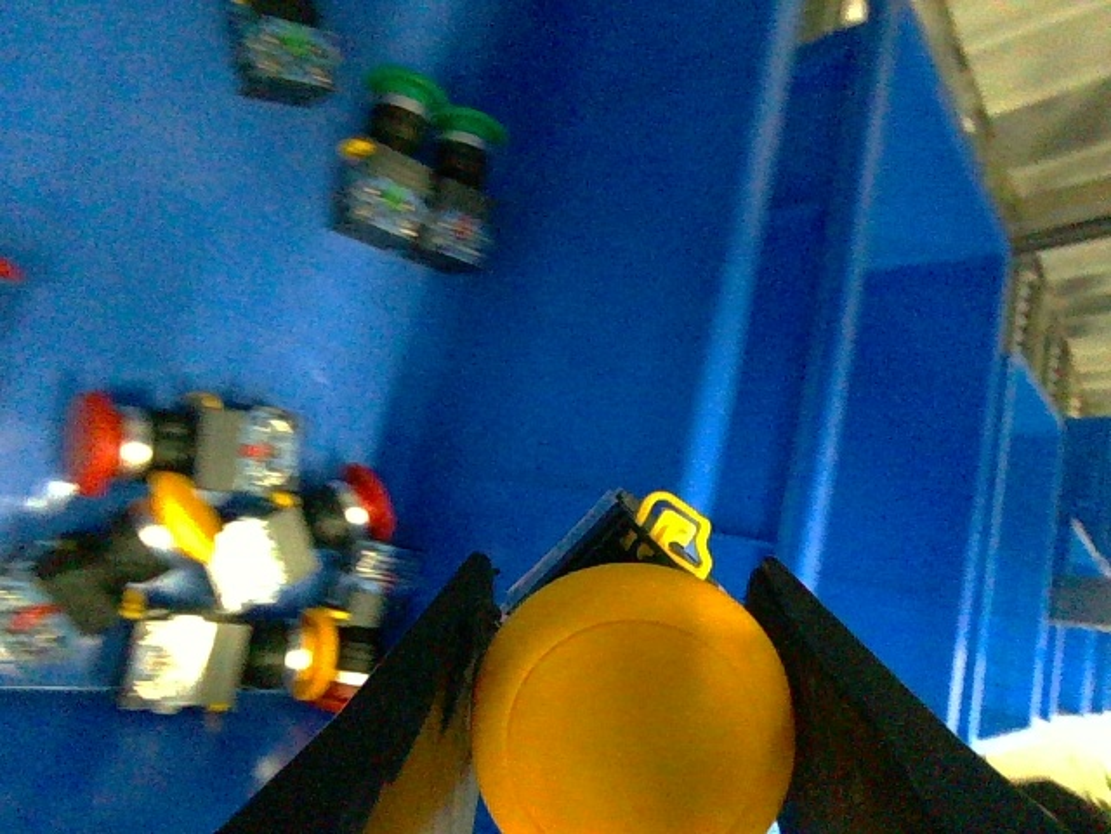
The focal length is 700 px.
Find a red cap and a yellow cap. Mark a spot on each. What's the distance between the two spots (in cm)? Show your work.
Red cap: pixel (96, 436), depth: about 23.7 cm
Yellow cap: pixel (181, 513), depth: about 24.8 cm
Offset in the image plane: about 3.7 cm
Depth offset = 24.8 - 23.7 = 1.1 cm
Distance = sqrt(offset in the image plane^2 + depth offset^2) = sqrt(3.7^2 + 1.1^2) = 3.9 cm
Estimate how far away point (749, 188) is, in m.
0.271
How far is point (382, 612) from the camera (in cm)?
30.9
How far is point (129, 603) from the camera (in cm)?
24.4
